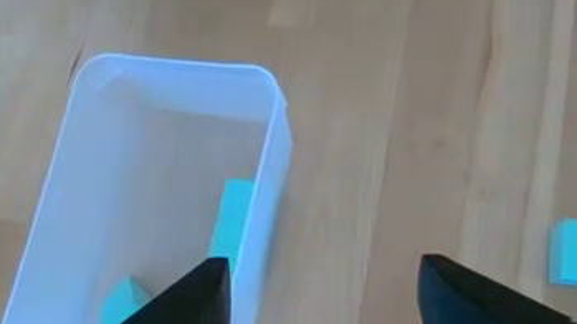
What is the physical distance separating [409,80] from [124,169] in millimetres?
198

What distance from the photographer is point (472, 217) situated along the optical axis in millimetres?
307

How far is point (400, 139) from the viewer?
331 millimetres

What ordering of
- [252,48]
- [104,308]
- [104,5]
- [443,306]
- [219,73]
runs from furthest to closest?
[104,5]
[252,48]
[104,308]
[219,73]
[443,306]

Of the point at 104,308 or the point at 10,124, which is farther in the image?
the point at 10,124

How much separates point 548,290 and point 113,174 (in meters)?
0.27

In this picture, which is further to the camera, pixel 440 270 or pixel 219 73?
pixel 219 73

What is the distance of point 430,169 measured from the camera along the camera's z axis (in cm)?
32.1

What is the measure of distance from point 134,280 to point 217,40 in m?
0.18

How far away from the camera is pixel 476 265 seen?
29.8 centimetres

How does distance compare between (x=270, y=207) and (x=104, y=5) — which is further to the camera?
(x=104, y=5)

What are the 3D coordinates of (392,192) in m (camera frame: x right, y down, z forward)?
(0.062, 0.019, 0.322)

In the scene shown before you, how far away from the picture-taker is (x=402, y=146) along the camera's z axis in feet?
1.08

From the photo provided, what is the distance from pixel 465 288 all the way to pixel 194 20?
1.135 feet

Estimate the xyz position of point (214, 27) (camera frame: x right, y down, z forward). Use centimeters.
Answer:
(-5.4, -9.6, 39.0)

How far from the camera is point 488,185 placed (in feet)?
1.02

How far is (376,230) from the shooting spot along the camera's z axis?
0.32 metres

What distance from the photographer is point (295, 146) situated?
13.65 inches

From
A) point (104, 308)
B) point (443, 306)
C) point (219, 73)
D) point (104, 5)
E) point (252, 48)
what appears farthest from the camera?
point (104, 5)

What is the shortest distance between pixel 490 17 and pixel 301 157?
14.6cm

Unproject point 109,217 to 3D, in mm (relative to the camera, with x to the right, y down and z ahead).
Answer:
(-121, 38, 358)

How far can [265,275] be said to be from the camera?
32.6 cm

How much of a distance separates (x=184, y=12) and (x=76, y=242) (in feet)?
0.60
